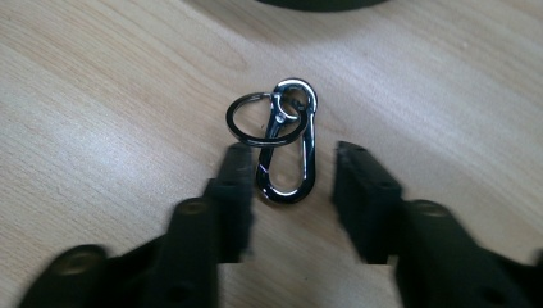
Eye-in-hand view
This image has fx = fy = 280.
The depth of point column 254, row 162 is 11 cm.
Taking depth into account, the table @ column 96, row 96 and the carabiner @ column 291, row 150 are 8 cm apart.
The carabiner @ column 291, row 150 sits 11 cm from the camera.
From the viewpoint of this photo, the table @ column 96, row 96 is 11 cm away.
Point column 319, row 114 lies at roughly 11 cm from the camera.
In camera coordinates, point column 384, row 98 has a depth of 11 cm.
